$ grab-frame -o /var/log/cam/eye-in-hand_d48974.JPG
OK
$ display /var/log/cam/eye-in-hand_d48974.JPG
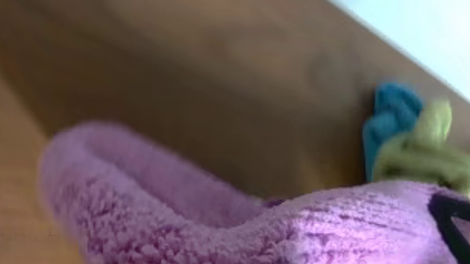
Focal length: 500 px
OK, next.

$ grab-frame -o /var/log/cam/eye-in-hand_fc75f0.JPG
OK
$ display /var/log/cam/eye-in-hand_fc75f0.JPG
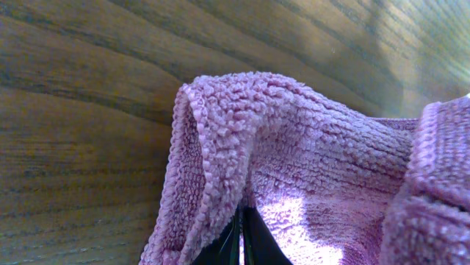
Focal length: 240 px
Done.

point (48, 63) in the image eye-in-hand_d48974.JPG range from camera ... 274 mm.
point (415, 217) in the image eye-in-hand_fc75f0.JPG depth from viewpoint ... 74 mm.
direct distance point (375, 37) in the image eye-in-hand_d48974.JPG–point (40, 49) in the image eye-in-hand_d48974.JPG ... 448 mm.
